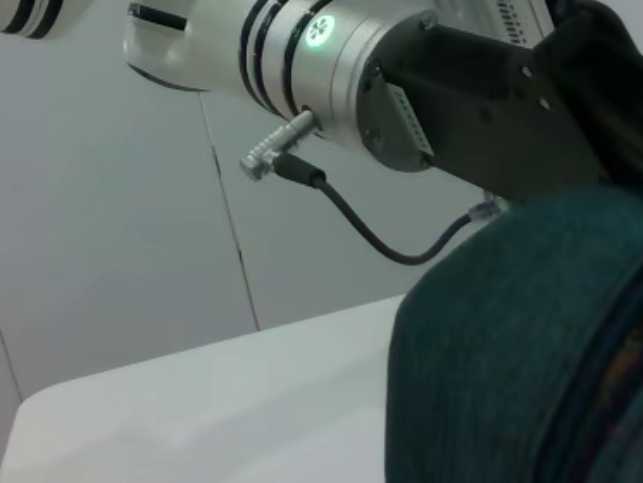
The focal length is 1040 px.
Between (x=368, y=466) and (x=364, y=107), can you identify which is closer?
(x=364, y=107)

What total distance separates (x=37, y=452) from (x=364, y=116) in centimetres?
35.5

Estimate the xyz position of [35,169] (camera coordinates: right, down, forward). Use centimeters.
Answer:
(-40.9, -10.2, 147.6)

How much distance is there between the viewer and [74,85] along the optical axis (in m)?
1.439

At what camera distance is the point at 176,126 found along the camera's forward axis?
1.462m

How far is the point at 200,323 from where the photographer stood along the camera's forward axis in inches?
61.44

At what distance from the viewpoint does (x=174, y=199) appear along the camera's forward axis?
1497 millimetres

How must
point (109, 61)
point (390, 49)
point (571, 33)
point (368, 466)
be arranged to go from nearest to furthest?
point (571, 33), point (390, 49), point (368, 466), point (109, 61)

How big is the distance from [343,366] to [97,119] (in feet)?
2.863

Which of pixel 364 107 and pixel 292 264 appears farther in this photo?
pixel 292 264

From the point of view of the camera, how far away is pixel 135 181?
1.486 m

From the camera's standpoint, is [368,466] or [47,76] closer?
[368,466]

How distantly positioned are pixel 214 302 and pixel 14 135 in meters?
0.377

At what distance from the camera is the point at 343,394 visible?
2.122 ft

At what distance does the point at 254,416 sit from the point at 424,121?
31.6cm

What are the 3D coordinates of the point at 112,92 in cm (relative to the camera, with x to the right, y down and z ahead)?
(-29.2, -20.9, 144.3)

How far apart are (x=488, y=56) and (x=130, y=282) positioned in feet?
4.111

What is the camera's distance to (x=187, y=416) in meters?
0.649

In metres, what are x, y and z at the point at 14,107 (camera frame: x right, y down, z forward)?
(-0.431, -0.188, 1.446)

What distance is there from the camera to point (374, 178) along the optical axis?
4.887 feet

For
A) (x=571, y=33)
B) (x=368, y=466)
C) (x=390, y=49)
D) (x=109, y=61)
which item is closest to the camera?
(x=571, y=33)

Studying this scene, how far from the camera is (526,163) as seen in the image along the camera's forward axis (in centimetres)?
32.4

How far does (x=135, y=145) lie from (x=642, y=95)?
124.1cm
